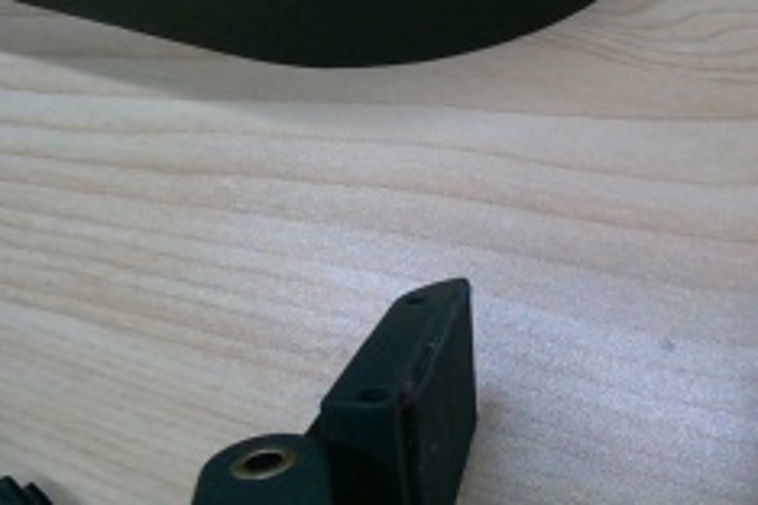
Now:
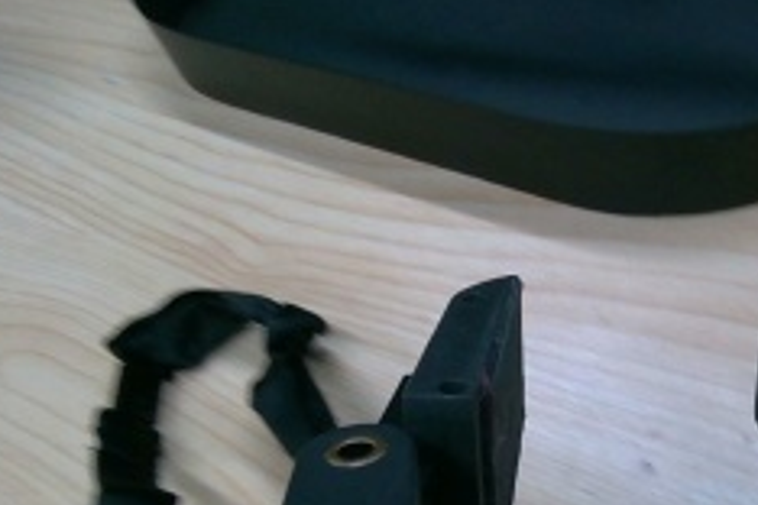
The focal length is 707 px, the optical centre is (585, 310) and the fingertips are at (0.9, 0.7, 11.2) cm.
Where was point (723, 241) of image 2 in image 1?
[446, 94]
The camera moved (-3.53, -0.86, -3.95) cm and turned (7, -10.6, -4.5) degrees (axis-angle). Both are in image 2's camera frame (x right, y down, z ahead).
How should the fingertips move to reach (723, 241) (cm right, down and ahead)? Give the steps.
In image 1: (446, 94)
Lens distortion: small
Corrected for the turn = (446, 94) rotated by (-7, 10.6, 4.5) degrees = (594, 184)
Shift in x = 594 − 723 = -129 px
Pixels from centre = 594 − 585 = 9 px
Depth = (focal length × move right − pixels from centre × move ahead) / shift = (707 × (-3.53) − 9 × (-3.95)) / (-129) = (-2495.71 − (-35.55)) / (-129) = -2460.16 / (-129) = 19.1 cm
Right of the camera = (x − centre x) × depth / focal length = (723 − 585) × 19.1 / 707 = 3.7 cm
Down from the camera = (y − centre y) × depth / focal length = (241 − 310) × 19.1 / 707 = -1.9 cm
Offset = (right, down, depth) − fingertips = (3.7, -1.9, 19.1) − (0.9, 0.7, 11.2) = (2.8, -2.6, 7.9) cm
Would closing now pinch that exact spot? no
